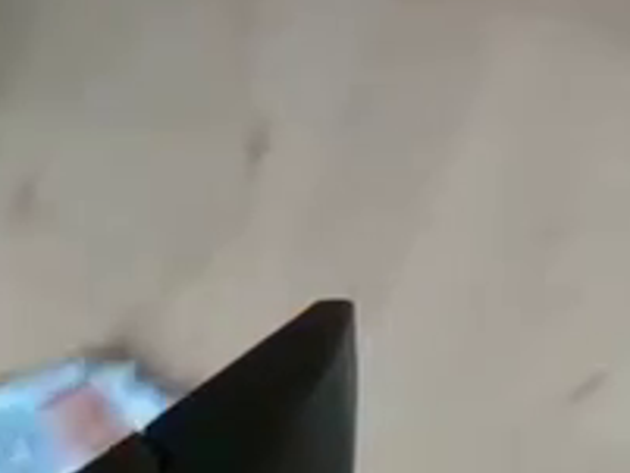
Check if the packet located at (14, 433) is closer to camera than the surface at (26, 29). True or false?
false
Could you estimate how far the surface at (92, 101) is from the camera? Use inches. Answer in a sentence.
The camera sees the surface at (92, 101) at a depth of 8.5 inches.
Camera-to-surface at (625, 418) range? Use inches. Answer in a sentence.
Along the camera's viewing axis, the surface at (625, 418) is 9.9 inches out.
